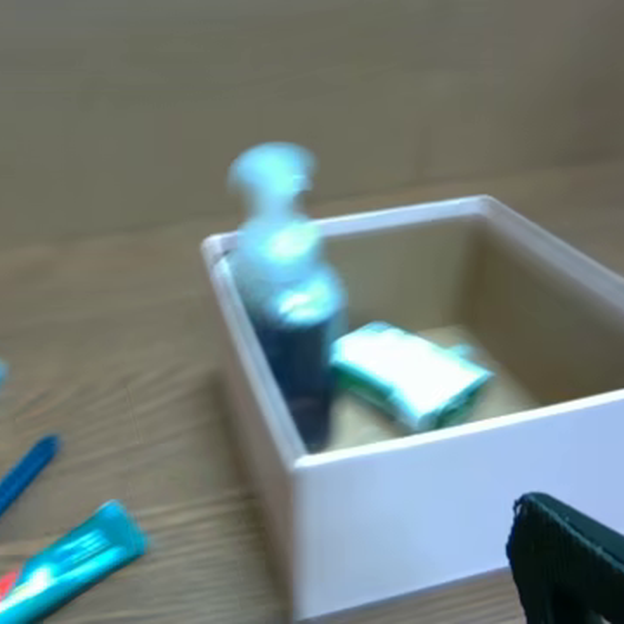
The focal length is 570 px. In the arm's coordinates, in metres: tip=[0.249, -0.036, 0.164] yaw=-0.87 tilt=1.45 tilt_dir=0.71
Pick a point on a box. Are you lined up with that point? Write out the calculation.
Box: pixel (609, 396)
Spot straight below the gripper: below the picture
Gap right in the picture: about 0.137 m
Gap up in the picture: about 0.100 m
Picture right, in the arm's axes = (cos(yaw), sin(yaw)) = (cos(-0.87), sin(-0.87)) = (0.645, -0.764)
Picture up, in the arm's axes = (-sin(yaw), cos(yaw)) = (0.764, 0.645)
Move = gap right * picture right + gap up * picture up = 0.137 * (0.645, -0.764) + 0.100 * (0.764, 0.645) = (0.165, -0.040) m
Goal = tip + move = (0.249, -0.036) + (0.165, -0.040) = (0.414, -0.076) m
Distance to move = sqrt(0.165^2 + (-0.040)^2) = 0.170 m
Lined up (within 0.02 m)? 0.170 >= 0.02, so no
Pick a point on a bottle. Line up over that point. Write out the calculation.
Bottle: pixel (290, 285)
Spot straight below the gripper: below the picture
Gap right in the picture: about 0.021 m
Gap up in the picture: about 0.178 m
Picture right, in the arm's axes = (cos(yaw), sin(yaw)) = (cos(-0.87), sin(-0.87)) = (0.645, -0.764)
Picture up, in the arm's axes = (-sin(yaw), cos(yaw)) = (0.764, 0.645)
Move = gap right * picture right + gap up * picture up = 0.021 * (0.645, -0.764) + 0.178 * (0.764, 0.645) = (0.150, 0.099) m
Goal = tip + move = (0.249, -0.036) + (0.150, 0.099) = (0.399, 0.063) m
Distance to move = sqrt(0.150^2 + 0.099^2) = 0.180 m
Lined up already (within 0.02 m)? 0.180 >= 0.02, so no
